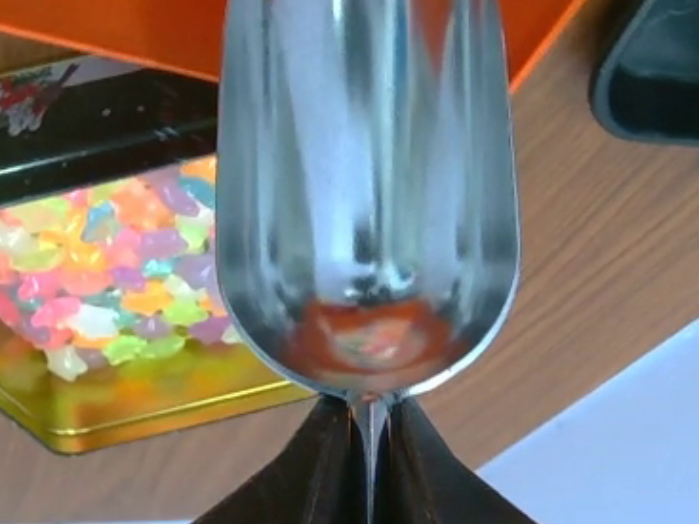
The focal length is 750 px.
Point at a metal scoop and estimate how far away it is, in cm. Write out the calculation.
Location: (368, 201)
Edge pixels: (219, 154), (511, 154)
Size in the image = 511 - 219 = 292 px
Real size ≈ 4.7 cm
Depth = focal length × real size / size in the image = 750 × 4.7 / 292 = 12.1 cm
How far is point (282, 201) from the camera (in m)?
0.12
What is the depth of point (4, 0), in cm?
16.1
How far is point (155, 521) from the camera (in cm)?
60.1
